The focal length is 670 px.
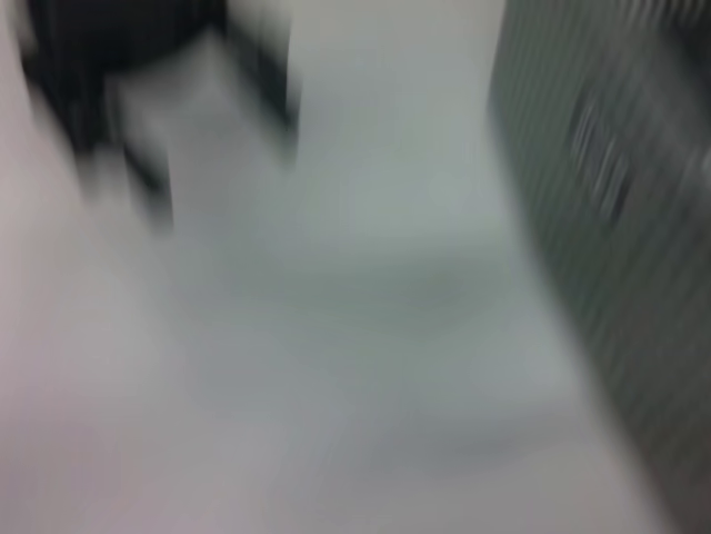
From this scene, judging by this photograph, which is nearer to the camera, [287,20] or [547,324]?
[547,324]

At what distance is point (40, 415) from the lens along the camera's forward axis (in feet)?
1.144

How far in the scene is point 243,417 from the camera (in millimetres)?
350

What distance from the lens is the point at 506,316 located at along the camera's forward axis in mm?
380

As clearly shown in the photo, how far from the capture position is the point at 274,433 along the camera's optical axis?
0.346m

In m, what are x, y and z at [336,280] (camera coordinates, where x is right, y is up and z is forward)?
(-0.015, -0.006, 0.388)

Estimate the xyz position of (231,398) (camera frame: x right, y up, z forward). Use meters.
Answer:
(-0.069, -0.068, 0.355)

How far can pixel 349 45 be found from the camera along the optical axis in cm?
46.9

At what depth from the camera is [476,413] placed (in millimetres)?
353

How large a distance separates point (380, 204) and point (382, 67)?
0.359 feet

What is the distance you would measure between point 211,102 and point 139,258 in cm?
11.9

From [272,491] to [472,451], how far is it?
4.02 inches

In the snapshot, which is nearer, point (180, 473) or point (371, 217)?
point (180, 473)

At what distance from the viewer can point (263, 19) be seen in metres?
0.475

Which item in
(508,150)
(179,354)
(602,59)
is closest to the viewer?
(602,59)

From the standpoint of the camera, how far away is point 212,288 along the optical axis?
38.5cm

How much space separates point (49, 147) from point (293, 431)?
0.241 m

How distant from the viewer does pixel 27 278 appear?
385 millimetres

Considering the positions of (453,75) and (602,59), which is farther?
(453,75)

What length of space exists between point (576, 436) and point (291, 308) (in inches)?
6.51

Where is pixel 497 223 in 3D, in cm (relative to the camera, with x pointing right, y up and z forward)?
(8.2, 2.8, 40.8)

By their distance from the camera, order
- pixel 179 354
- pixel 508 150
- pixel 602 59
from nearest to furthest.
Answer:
pixel 602 59
pixel 179 354
pixel 508 150

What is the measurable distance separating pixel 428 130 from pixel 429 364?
0.521 ft
